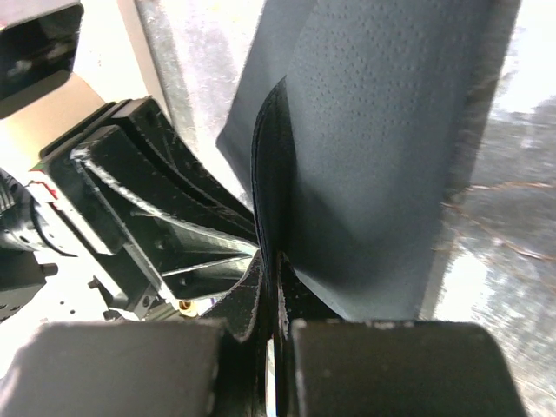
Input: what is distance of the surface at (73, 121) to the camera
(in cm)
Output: 15.2
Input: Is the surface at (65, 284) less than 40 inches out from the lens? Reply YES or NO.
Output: YES
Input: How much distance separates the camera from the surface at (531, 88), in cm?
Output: 6.6
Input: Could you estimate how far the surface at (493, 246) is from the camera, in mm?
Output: 90
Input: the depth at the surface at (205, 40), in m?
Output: 0.171
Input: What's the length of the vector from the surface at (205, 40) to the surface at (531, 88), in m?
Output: 0.149
